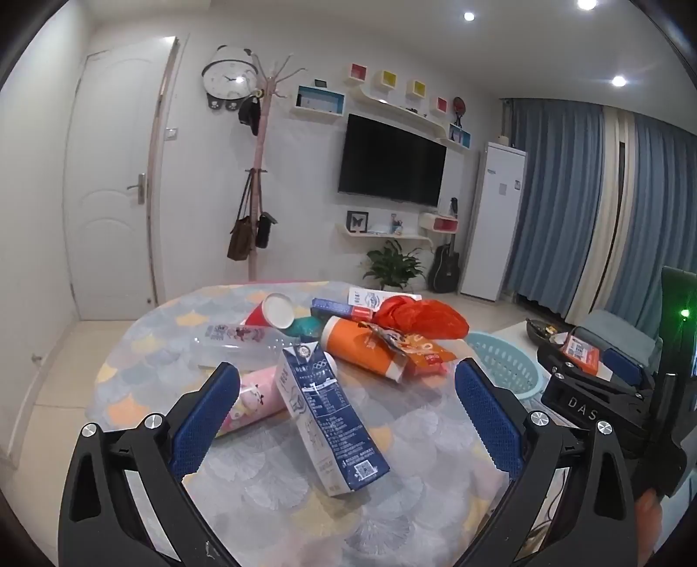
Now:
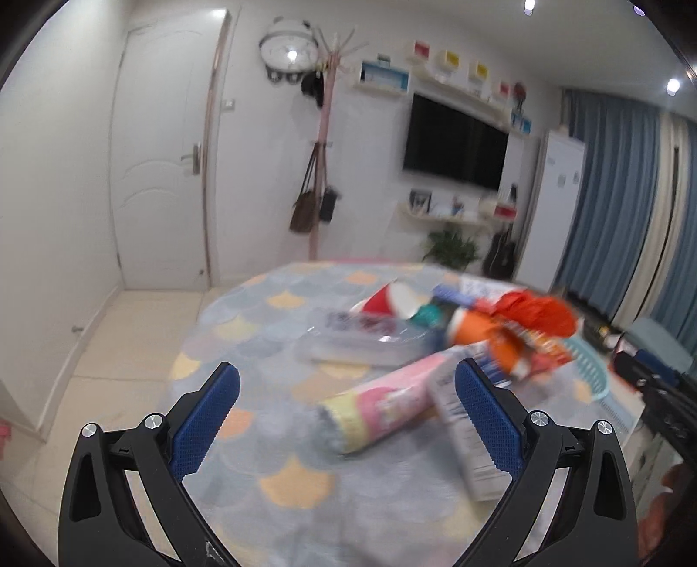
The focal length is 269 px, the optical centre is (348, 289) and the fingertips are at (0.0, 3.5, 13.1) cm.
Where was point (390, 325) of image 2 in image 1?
[259, 334]
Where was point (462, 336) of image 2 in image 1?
[332, 342]
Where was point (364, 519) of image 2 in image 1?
[222, 499]
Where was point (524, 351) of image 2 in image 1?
[395, 354]
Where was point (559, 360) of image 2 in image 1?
[430, 360]
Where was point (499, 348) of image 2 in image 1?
[370, 353]
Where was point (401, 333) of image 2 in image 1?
[270, 341]
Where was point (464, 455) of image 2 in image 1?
[310, 448]
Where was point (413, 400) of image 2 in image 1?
[259, 397]
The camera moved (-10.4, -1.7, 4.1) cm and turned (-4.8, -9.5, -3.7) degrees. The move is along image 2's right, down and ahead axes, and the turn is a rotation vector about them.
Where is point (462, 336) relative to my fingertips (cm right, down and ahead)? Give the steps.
Match in image 1: (332, 342)
Lens distortion: too large to triangulate
Estimated depth ≈ 30.9 cm
Right of the camera ≈ 14.1 cm
Down from the camera ≈ 5.8 cm
From the fingertips = (right, down, depth) - fingertips = (14.1, 5.8, 30.9) - (0.0, 3.5, 13.1) = (14.1, 2.3, 17.8) cm
Would the fingertips close on that exact spot? no
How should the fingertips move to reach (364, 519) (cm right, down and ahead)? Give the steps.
Match in image 1: (222, 499)
Lens distortion: too large to triangulate
Estimated depth ≈ 14.8 cm
Right of the camera ≈ 1.2 cm
Down from the camera ≈ 17.4 cm
From the fingertips = (right, down, depth) - fingertips = (1.2, 17.4, 14.8) - (0.0, 3.5, 13.1) = (1.2, 13.9, 1.7) cm
Would the fingertips close on that exact spot? no
